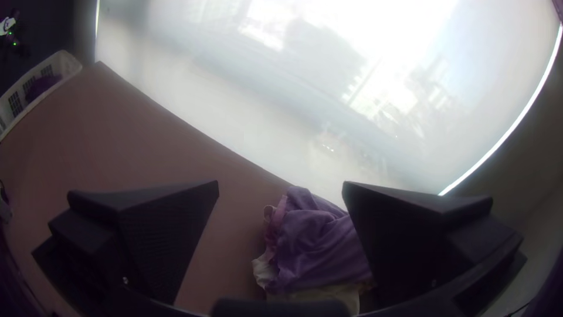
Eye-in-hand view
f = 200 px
Q1. Distance from camera: which is greater, the slack blue-grey cloth located at (316, 246) or the point at (231, 146)?
A1. the point at (231, 146)

Q2. Camera distance of the point at (242, 284) (centimeters)? No need to be exact. Say it as you would aloud.
A2. thirty-four centimetres

Q3. Say whether the point at (300, 290) sits closer to the lens than the point at (419, 129) does. (Y/N)
A3. Y

Q4. what depth is the point at (119, 61) at
Report lengths in centimeters. No need to be exact. Say it as you would aloud.
A4. seventy centimetres

Q5. What distance is the point at (299, 128) from the camera at (centimeters)? No need to be exact. Say it as you would aloud.
A5. sixty-four centimetres

